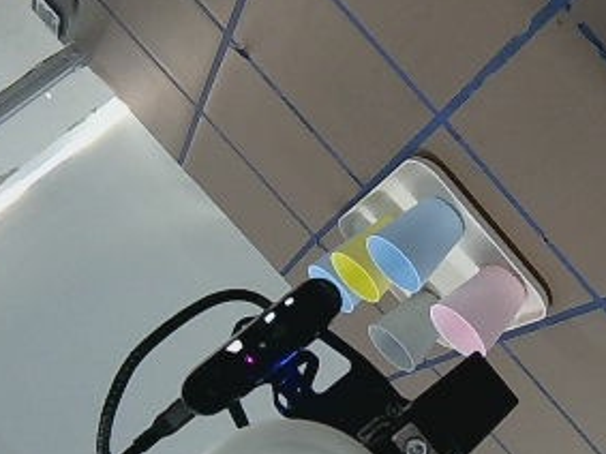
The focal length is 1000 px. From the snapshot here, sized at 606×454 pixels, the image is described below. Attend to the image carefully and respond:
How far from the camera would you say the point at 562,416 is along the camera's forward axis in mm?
1181

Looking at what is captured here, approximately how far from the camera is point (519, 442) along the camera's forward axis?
133.2cm

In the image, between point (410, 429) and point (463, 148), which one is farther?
point (463, 148)

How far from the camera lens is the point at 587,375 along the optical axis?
1.065 meters

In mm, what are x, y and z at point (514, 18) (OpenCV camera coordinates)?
(165, -161, 781)

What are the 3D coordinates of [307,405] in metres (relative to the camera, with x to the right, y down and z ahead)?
(0.002, 0.079, 0.436)

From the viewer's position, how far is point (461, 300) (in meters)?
1.013

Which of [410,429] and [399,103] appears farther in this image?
[399,103]

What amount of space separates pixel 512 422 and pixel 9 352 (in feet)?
4.910

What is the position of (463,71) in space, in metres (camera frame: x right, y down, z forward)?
(0.141, -0.135, 0.880)

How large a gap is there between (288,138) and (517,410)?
45.6 cm

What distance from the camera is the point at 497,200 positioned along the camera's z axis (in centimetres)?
97.2

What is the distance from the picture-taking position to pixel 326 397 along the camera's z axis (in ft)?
1.428

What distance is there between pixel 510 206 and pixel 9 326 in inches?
69.24

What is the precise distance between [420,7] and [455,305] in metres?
0.308

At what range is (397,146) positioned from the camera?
1056 millimetres

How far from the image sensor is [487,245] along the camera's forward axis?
3.397 ft

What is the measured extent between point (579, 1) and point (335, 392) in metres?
0.408

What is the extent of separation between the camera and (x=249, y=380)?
45.7 cm

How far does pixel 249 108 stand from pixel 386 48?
360mm
